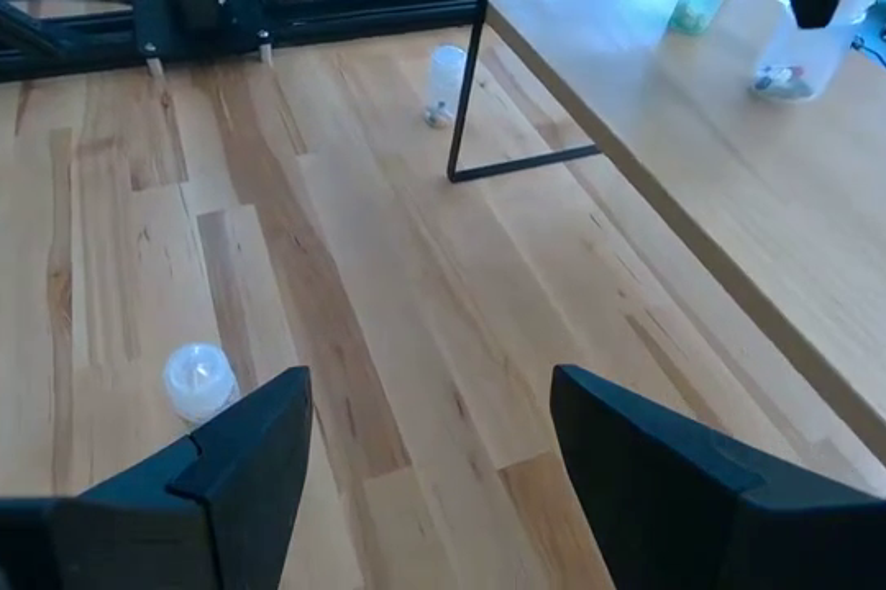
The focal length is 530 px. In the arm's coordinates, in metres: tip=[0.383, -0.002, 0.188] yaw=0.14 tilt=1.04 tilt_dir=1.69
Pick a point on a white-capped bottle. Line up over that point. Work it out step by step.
White-capped bottle: at (197, 381)
Going straight down, the gripper lands at: (394, 584)
Offset right in the image ≈ -0.098 m
Offset up in the image ≈ 0.076 m
Image right, in the arm's axes = (cos(yaw), sin(yaw)) = (cos(0.14), sin(0.14)) = (0.990, 0.140)
Image up, in the arm's axes = (-sin(yaw), cos(yaw)) = (-0.140, 0.990)
Move = offset right * image right + offset up * image up = -0.098 * (0.990, 0.140) + 0.076 * (-0.140, 0.990) = (-0.108, 0.062) m
Target = tip + move = (0.383, -0.002) + (-0.108, 0.062) = (0.275, 0.060) m
Distance to move = sqrt((-0.108)^2 + 0.062^2) = 0.125 m
Lined up already (within 0.02 m)? 0.125 >= 0.02, so no
